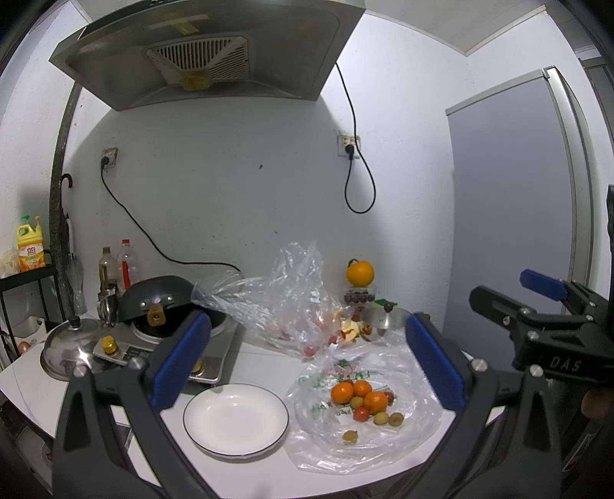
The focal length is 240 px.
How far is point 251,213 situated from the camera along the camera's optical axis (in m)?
0.817

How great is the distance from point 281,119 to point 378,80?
513mm

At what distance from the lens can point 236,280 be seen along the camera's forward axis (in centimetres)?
70.2

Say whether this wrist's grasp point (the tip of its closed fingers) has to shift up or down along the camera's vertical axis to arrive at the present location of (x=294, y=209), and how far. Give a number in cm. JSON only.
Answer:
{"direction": "up", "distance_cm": 17.5}

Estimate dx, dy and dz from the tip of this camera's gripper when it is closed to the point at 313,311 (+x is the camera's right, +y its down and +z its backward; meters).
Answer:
(0.021, 0.129, -0.460)

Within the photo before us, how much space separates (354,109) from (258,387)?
3.274 ft

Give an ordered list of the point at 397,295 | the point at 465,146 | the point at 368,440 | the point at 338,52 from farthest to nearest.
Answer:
the point at 397,295 → the point at 465,146 → the point at 338,52 → the point at 368,440

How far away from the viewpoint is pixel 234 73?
2.081ft

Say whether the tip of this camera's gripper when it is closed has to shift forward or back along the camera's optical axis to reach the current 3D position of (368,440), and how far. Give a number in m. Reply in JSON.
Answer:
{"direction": "forward", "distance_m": 0.142}

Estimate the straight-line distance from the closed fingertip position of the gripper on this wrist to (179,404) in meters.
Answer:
0.413

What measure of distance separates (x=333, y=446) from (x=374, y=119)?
1064 millimetres

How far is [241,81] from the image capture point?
2.360 ft

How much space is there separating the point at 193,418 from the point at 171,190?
0.751 metres

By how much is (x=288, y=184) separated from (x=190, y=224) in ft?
1.269

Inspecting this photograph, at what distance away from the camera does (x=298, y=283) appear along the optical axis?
1.875 ft

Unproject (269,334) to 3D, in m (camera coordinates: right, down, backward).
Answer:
(-0.092, 0.225, -0.581)

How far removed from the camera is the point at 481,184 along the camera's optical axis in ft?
1.930

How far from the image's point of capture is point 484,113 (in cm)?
50.5

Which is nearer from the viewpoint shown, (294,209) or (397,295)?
(294,209)

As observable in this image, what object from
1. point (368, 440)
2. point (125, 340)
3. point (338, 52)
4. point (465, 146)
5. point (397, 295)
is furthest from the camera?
point (397, 295)

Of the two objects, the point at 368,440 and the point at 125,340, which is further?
the point at 125,340

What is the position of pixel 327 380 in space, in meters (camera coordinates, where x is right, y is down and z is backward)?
(0.046, 0.280, -0.436)

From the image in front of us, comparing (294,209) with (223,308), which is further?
(294,209)

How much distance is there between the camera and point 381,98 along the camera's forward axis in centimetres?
85.3

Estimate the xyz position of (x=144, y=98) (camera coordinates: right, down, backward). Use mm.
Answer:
(-668, -621, -655)

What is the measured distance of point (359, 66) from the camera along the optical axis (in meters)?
0.820

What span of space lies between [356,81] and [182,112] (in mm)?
745
